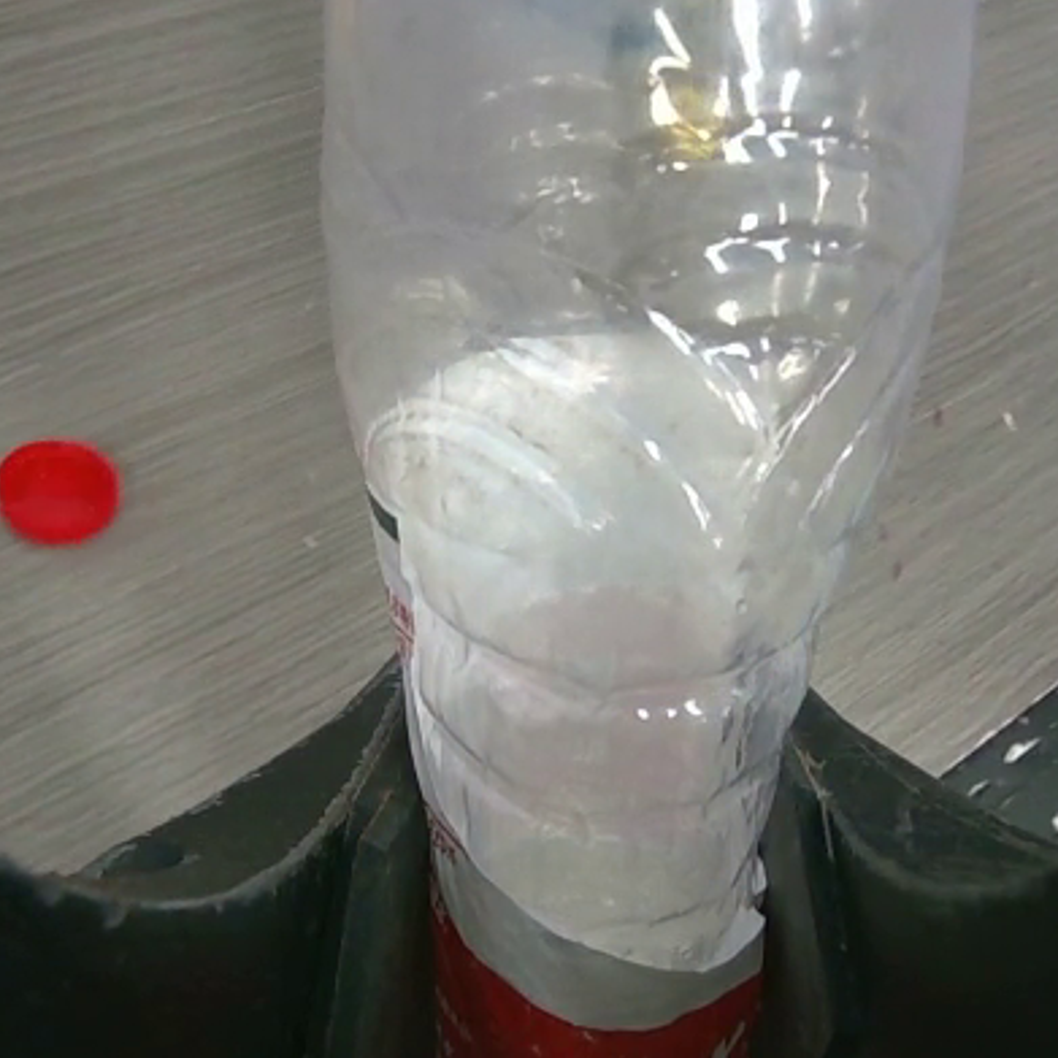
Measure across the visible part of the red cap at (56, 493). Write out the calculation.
Real size ≈ 3.2 cm
Edge pixels: (56, 439), (56, 545)
Size in the image = 545 - 439 = 106 px
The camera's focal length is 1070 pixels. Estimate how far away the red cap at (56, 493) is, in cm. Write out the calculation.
Distance = focal length × real size / size in the image = 1070 × 3.2 / 106 = 32.3 cm
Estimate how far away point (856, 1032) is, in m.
0.069
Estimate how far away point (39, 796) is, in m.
0.290
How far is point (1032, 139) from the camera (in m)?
0.503
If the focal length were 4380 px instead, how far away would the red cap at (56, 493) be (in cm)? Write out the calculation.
Distance = focal length × real size / size in the image = 4380 × 3.2 / 106 = 132.2 cm
